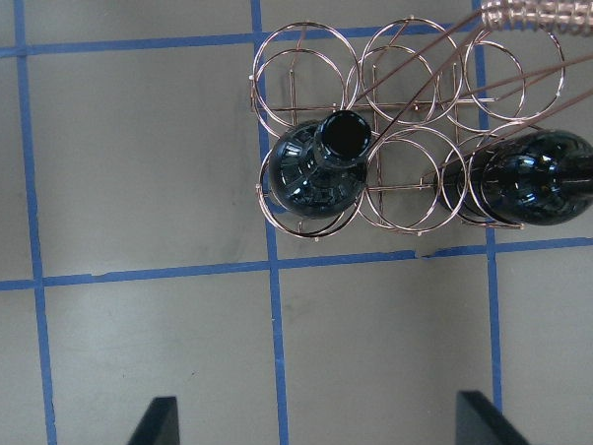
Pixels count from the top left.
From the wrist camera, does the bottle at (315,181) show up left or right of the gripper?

right

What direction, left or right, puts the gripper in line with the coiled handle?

right

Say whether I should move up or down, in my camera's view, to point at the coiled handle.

up

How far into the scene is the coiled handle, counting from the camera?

0.165 m

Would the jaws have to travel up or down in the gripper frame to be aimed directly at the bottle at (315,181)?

up

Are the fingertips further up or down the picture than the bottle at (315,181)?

down

